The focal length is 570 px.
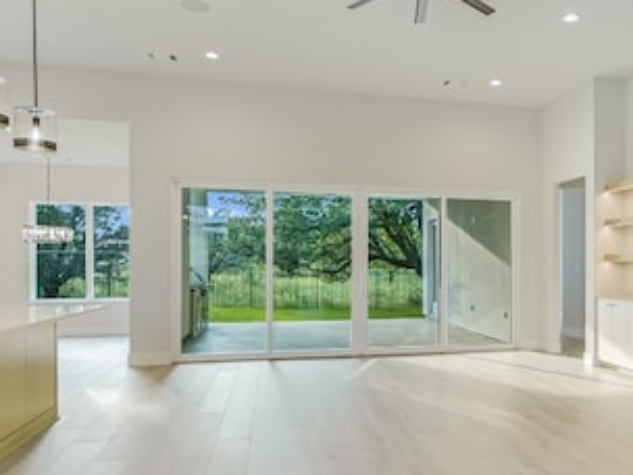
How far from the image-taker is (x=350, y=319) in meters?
7.88

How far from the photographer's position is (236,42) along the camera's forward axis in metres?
6.33

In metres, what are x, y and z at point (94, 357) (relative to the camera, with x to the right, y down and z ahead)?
(-2.80, 1.61, 8.64)

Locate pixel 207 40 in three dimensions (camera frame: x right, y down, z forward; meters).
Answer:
(-1.02, -2.02, 6.34)

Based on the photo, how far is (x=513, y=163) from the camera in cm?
789

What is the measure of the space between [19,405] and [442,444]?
9.65 ft

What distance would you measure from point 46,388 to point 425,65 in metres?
4.77

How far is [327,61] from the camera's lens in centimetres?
667

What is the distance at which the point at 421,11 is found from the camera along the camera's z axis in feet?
13.7

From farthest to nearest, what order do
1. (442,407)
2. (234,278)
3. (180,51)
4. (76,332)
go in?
(76,332), (234,278), (180,51), (442,407)

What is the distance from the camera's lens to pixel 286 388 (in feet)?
19.5

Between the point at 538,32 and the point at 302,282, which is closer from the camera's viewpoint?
the point at 538,32

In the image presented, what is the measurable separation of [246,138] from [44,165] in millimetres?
5373

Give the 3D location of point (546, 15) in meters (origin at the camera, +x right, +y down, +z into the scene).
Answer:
(2.13, -2.06, 4.97)

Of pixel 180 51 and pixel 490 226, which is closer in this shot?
pixel 180 51

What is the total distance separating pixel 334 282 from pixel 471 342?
6.98 feet

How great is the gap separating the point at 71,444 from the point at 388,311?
4.39 m

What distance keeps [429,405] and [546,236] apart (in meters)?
3.85

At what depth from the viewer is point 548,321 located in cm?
762

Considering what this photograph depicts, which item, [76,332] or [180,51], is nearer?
[180,51]

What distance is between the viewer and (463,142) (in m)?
7.88

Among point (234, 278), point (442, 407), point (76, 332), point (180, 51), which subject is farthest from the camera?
point (76, 332)

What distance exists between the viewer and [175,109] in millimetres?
7780
